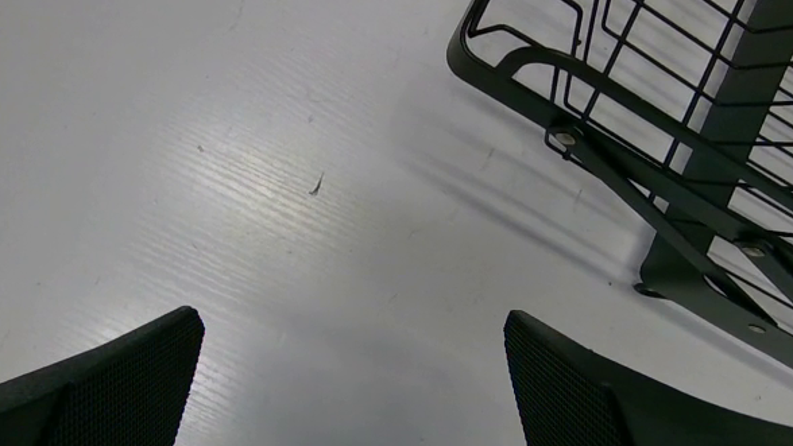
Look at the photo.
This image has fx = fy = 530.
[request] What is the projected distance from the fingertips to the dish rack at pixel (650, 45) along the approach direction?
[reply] 24.7 cm
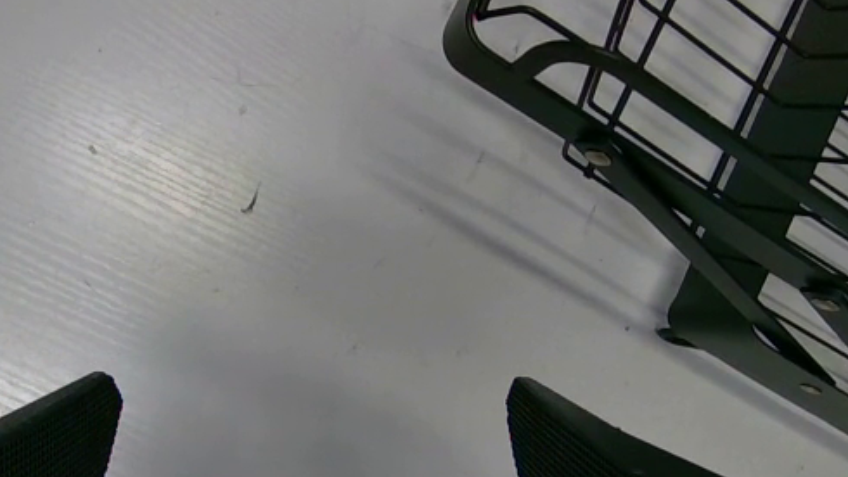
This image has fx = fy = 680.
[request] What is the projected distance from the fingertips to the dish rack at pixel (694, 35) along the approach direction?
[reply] 24.3 cm
